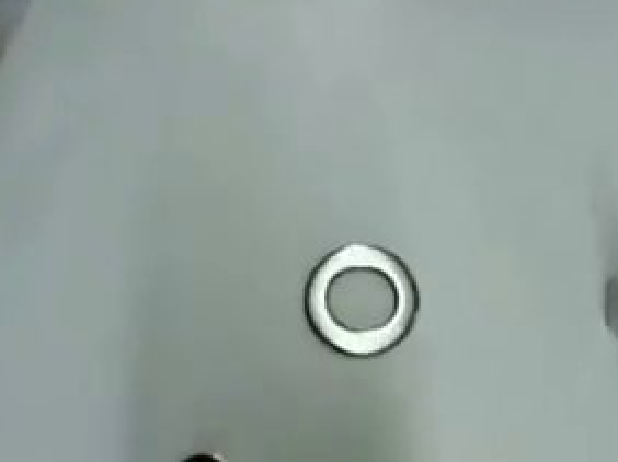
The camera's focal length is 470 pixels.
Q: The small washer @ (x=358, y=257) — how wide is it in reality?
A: About 3.4 centimeters.
